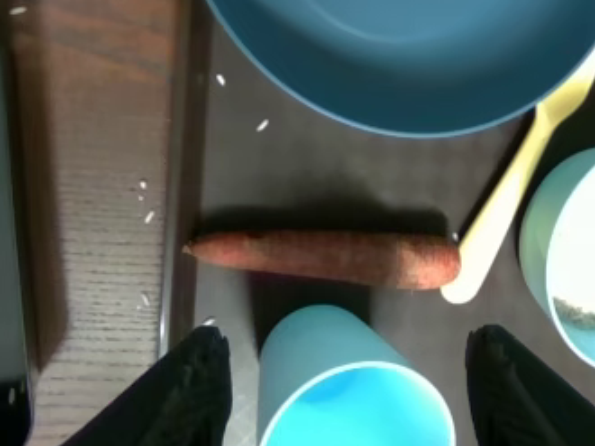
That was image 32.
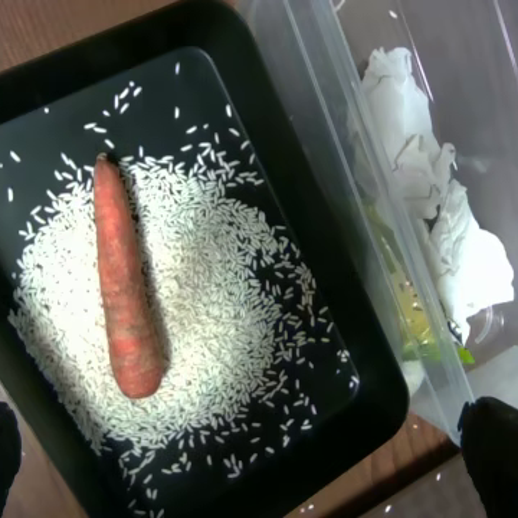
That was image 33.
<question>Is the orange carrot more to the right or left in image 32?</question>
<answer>Right.</answer>
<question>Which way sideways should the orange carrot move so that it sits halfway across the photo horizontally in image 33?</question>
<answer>Right.</answer>
